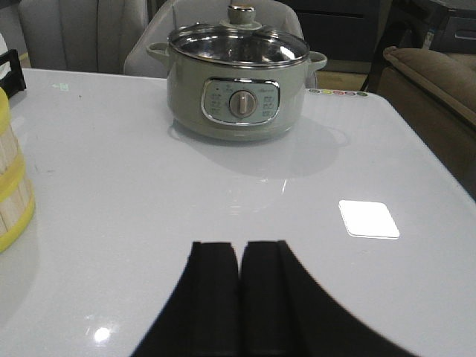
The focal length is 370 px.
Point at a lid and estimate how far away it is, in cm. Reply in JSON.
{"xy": [232, 44], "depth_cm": 62.6}
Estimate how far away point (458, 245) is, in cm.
45.5
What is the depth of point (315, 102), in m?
0.802
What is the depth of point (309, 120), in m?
0.724
